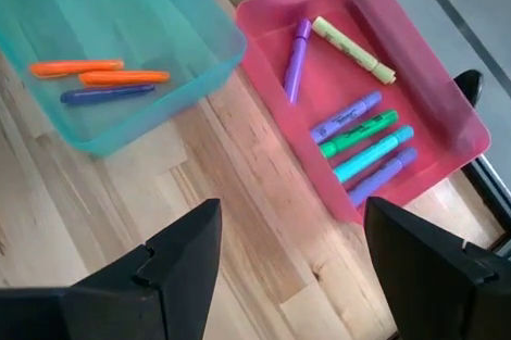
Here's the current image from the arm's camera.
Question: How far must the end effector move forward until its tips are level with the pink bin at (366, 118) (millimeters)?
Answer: 303 millimeters

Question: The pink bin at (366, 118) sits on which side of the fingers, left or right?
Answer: Right

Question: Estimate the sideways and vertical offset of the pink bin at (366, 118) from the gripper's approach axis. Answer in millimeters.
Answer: 109 millimeters to the right, 54 millimeters down

